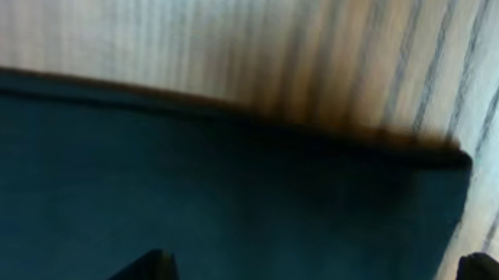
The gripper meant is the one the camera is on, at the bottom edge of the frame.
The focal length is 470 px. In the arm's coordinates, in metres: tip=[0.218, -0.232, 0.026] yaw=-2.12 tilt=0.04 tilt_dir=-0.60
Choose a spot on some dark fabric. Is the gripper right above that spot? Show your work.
Dark fabric: pixel (34, 177)
Going straight down, the gripper lands at: (314, 185)
Gap right in the image ≈ -0.078 m
Gap up in the image ≈ 0.001 m
Image right, in the arm's axes = (cos(yaw), sin(yaw)) = (cos(-2.12), sin(-2.12)) = (-0.522, -0.853)
Image up, in the arm's axes = (-sin(yaw), cos(yaw)) = (0.853, -0.522)
Move = gap right * image right + gap up * image up = -0.078 * (-0.522, -0.853) + 0.001 * (0.853, -0.522) = (0.042, 0.066) m
Goal = tip + move = (0.218, -0.232) + (0.042, 0.066) = (0.260, -0.166) m
Distance to move = sqrt(0.042^2 + 0.066^2) = 0.078 m
Lined up (within 0.02 m)? 0.078 >= 0.02, so no
